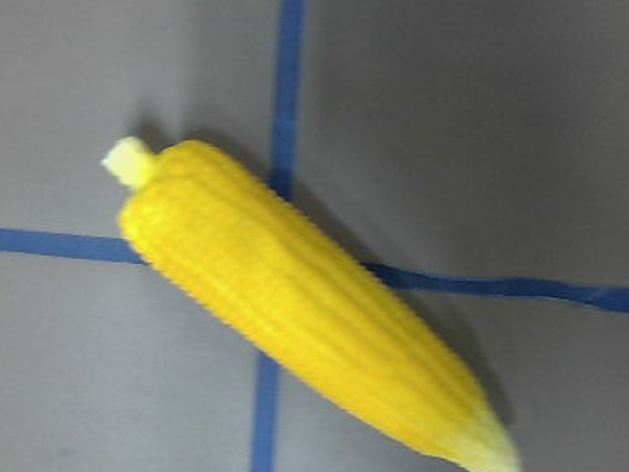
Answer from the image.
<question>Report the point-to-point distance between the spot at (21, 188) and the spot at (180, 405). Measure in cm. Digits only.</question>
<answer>11.3</answer>
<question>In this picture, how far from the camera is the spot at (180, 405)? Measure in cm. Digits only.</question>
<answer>33.8</answer>
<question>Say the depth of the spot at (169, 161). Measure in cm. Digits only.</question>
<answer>28.3</answer>
